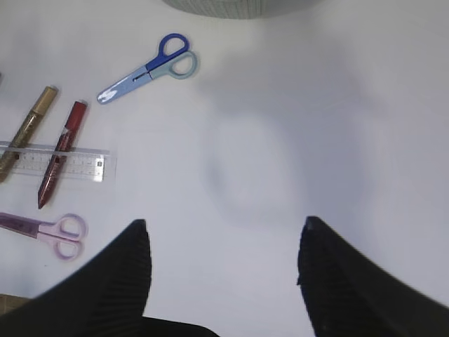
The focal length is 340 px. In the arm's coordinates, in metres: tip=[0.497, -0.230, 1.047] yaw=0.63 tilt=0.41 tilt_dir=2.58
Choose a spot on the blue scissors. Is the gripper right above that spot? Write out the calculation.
Blue scissors: pixel (148, 68)
Spot straight below the gripper: (255, 166)
Error right in the image ≈ -0.121 m
Error up in the image ≈ 0.109 m
Image right, in the arm's axes = (cos(yaw), sin(yaw)) = (cos(0.63), sin(0.63)) = (0.808, 0.589)
Image up, in the arm's axes = (-sin(yaw), cos(yaw)) = (-0.589, 0.808)
Move = error right × image right + error up × image up = -0.121 × (0.808, 0.589) + 0.109 × (-0.589, 0.808) = (-0.162, 0.017) m
New position = tip + move = (0.497, -0.230) + (-0.162, 0.017) = (0.335, -0.213) m
Distance to move = √((-0.162)² + 0.017²) = 0.163 m
Lined up (within 0.02 m)? 0.163 ≥ 0.02, so no
